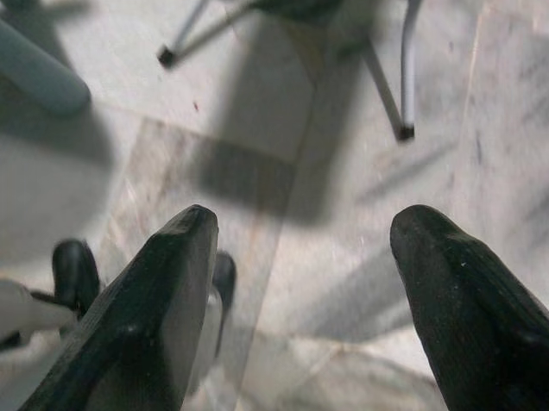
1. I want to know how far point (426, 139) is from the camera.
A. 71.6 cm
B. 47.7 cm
A
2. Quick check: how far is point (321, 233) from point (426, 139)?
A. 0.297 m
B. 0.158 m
A
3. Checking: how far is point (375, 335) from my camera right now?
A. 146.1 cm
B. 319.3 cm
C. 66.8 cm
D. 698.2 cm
C
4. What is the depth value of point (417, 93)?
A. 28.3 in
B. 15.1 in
A
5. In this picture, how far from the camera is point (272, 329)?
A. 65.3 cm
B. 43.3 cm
A
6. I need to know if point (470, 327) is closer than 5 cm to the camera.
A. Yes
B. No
B
